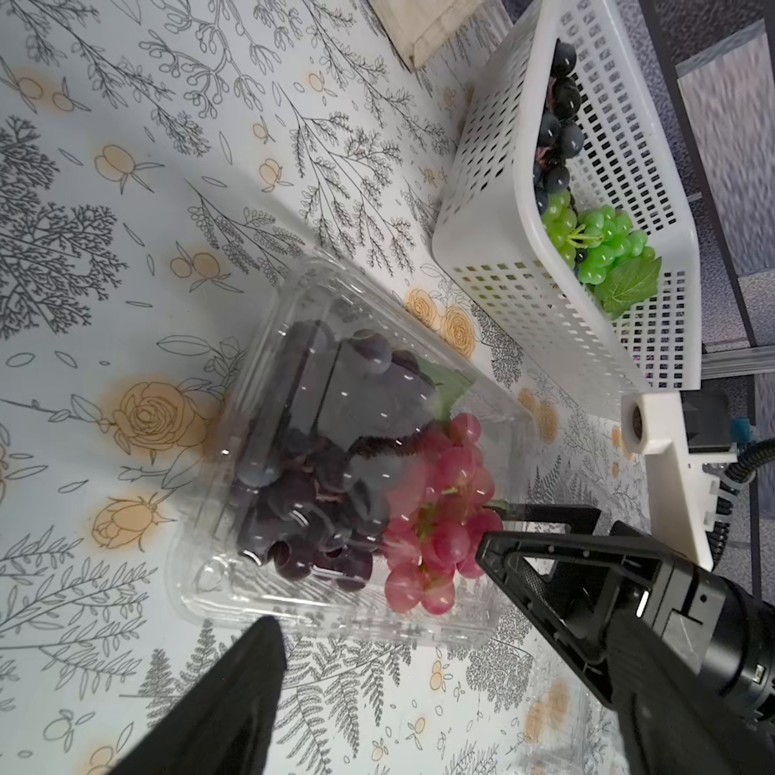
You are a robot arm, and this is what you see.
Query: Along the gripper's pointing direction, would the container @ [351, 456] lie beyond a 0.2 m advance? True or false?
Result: false
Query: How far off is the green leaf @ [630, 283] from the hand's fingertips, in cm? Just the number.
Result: 45.0
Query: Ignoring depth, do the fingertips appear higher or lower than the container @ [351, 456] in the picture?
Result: lower
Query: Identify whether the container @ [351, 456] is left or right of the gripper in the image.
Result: left
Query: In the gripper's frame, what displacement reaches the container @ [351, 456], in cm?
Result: left: 3.9, down: 2.4, forward: 9.4
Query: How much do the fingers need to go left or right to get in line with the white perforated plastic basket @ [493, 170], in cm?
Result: right: 3.1
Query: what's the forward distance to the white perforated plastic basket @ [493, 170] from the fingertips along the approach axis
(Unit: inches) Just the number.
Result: 8.8
